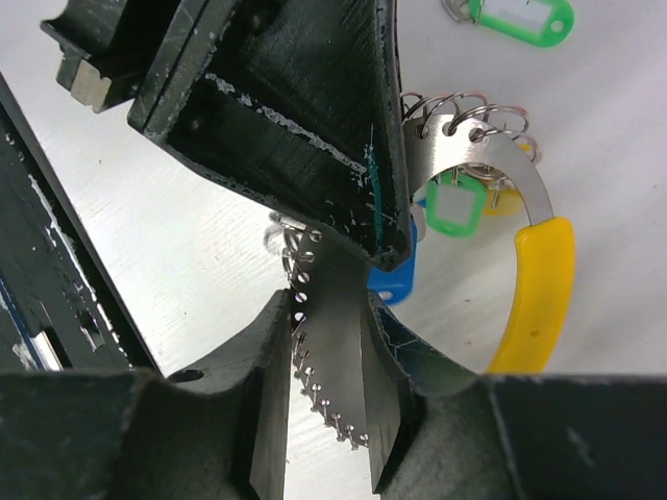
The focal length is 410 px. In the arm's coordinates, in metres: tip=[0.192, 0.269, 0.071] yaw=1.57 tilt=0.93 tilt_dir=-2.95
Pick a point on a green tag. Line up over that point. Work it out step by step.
Green tag: at (543, 23)
Going straight down, the gripper lands at: (328, 297)
Offset right in the image ≈ 0.088 m
Offset up in the image ≈ 0.123 m
Image right, in the arm's axes = (cos(yaw), sin(yaw)) = (cos(1.57), sin(1.57)) = (0.001, 1.000)
Image up, in the arm's axes = (-sin(yaw), cos(yaw)) = (-1.000, 0.001)
Move = offset right · image right + offset up · image up = 0.088 · (0.001, 1.000) + 0.123 · (-1.000, 0.001) = (-0.123, 0.088) m
New position = tip + move = (0.192, 0.269) + (-0.123, 0.088) = (0.069, 0.357) m
Length of the move = √((-0.123)² + 0.088²) = 0.151 m
Lined up to begin with (within 0.02 m)? 0.151 ≥ 0.02, so no
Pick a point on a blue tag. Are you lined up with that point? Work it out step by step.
Blue tag: at (392, 285)
Going straight down, the gripper lands at: (328, 297)
Offset right in the image ≈ 0.024 m
Offset up in the image ≈ 0.005 m
Image right, in the arm's axes = (cos(yaw), sin(yaw)) = (cos(1.57), sin(1.57)) = (0.001, 1.000)
Image up, in the arm's axes = (-sin(yaw), cos(yaw)) = (-1.000, 0.001)
Move = offset right · image right + offset up · image up = 0.024 · (0.001, 1.000) + 0.005 · (-1.000, 0.001) = (-0.005, 0.024) m
New position = tip + move = (0.192, 0.269) + (-0.005, 0.024) = (0.187, 0.293) m
Length of the move = √((-0.005)² + 0.024²) = 0.025 m
Lined up (within 0.02 m)? 0.025 ≥ 0.02, so no
